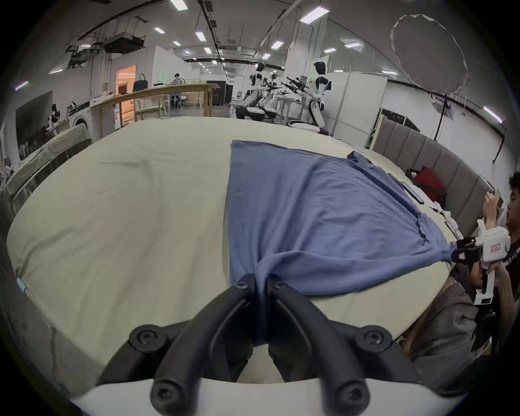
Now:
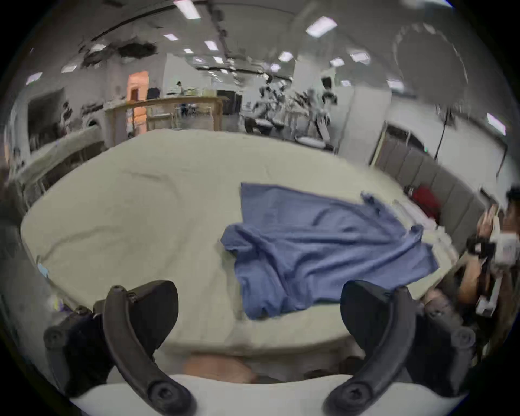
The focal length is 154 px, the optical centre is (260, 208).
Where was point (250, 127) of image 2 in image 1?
[241, 116]
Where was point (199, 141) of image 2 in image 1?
[186, 125]
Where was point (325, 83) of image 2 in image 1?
[318, 68]
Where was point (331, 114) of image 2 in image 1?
[325, 100]
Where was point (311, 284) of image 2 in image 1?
moved
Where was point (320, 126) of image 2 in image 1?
[314, 111]
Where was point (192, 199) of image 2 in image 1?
[171, 177]
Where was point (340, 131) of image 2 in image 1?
[335, 116]
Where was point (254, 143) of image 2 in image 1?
[245, 122]
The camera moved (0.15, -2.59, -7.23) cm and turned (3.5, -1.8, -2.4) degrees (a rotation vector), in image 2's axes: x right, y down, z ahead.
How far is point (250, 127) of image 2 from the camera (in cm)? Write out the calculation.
In image 1: (241, 116)
Lens distortion: too large to triangulate
Estimated depth ≈ 343.2 cm
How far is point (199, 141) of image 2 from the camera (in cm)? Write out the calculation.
In image 1: (186, 125)
Lens distortion: too large to triangulate
Estimated depth ≈ 74.0 cm
